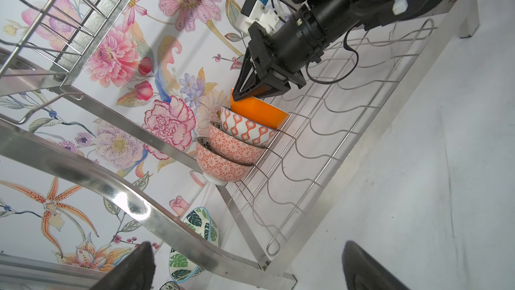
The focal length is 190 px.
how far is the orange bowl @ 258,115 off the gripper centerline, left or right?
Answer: right: 1.6 centimetres
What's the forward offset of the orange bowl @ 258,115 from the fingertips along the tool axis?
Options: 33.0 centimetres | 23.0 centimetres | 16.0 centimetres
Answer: 23.0 centimetres
